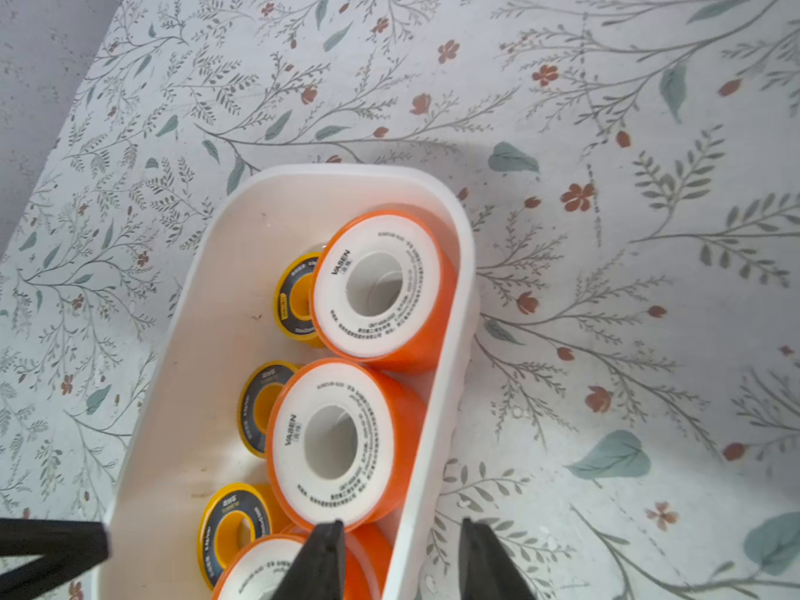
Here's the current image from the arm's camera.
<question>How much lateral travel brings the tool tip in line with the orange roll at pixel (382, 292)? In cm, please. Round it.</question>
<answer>left: 1</answer>
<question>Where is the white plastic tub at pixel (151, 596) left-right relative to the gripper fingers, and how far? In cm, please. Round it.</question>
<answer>left: 13</answer>
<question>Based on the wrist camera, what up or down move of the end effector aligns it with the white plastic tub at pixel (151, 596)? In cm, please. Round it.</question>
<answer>down: 13</answer>
